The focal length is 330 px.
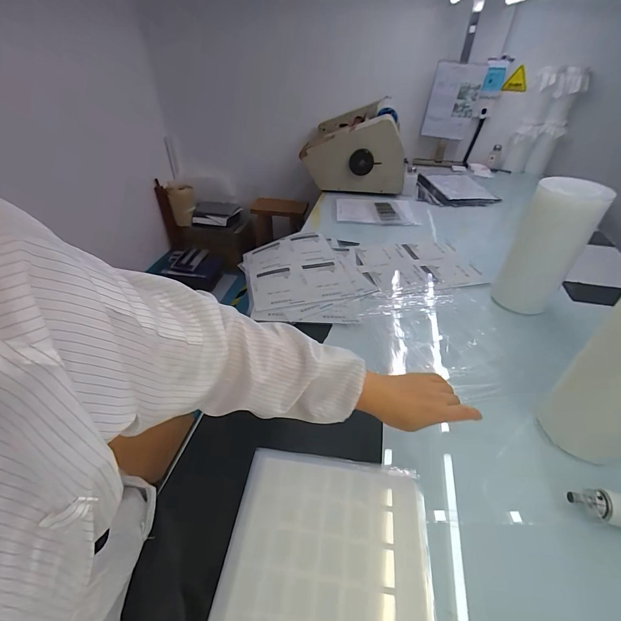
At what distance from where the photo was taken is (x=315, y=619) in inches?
13.81

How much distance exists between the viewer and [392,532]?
0.41 metres

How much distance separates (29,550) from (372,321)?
0.69m

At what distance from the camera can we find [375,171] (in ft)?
4.46

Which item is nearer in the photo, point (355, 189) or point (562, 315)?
point (562, 315)

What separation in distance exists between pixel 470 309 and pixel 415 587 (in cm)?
62.4

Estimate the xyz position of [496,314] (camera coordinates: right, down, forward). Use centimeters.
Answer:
(47.4, 1.0, 82.8)

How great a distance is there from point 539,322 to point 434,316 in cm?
26.5

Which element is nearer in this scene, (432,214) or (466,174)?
(432,214)

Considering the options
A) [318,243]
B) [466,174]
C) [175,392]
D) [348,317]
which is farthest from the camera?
[466,174]

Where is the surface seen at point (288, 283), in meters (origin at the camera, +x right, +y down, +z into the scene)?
(-0.061, -0.077, 0.910)

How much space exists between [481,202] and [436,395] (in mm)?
1320

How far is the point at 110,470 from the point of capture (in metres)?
0.19

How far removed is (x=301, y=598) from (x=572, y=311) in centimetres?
87.2

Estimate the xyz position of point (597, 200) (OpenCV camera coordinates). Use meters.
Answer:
(0.596, -0.229, 0.676)

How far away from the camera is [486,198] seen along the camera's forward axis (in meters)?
1.47

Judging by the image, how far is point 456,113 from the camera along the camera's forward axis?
167.2cm

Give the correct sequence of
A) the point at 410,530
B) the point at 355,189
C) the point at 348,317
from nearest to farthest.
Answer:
the point at 410,530, the point at 348,317, the point at 355,189

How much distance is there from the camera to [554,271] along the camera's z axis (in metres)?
0.82

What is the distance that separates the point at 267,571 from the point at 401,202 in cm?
141.0

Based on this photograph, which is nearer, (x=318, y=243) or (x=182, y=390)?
(x=182, y=390)

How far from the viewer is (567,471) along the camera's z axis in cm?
52.2

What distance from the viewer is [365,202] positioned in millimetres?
1442
